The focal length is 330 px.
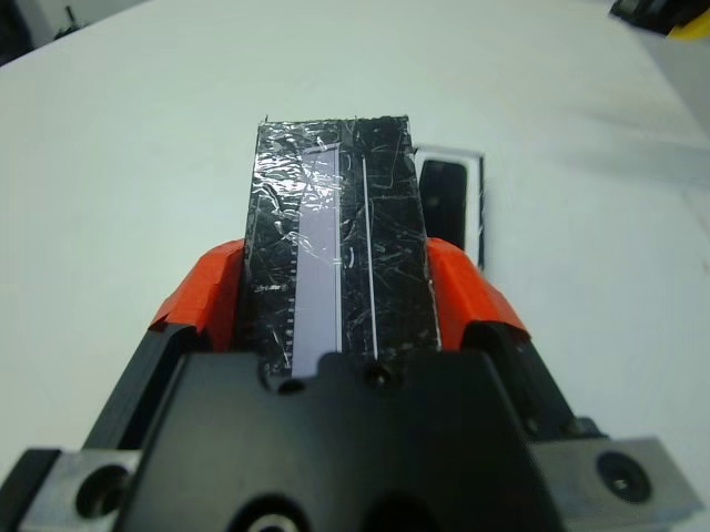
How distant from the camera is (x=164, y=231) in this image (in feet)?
0.666

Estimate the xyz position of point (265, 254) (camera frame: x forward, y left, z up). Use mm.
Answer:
(111, 23, 8)

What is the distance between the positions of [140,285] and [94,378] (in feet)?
0.168

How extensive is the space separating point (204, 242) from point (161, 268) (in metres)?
0.028

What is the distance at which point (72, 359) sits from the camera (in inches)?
5.87

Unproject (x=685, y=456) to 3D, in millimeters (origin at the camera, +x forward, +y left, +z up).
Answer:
(137, -152, -77)

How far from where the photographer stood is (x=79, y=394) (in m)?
0.140

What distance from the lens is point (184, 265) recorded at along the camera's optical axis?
0.187m

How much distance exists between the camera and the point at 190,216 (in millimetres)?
212

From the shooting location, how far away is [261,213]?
0.118 meters

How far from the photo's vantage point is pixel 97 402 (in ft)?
0.453

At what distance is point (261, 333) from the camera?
0.325 ft

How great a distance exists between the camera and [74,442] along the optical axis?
12.9 centimetres

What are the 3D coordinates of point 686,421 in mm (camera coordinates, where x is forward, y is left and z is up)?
(147, -162, -66)
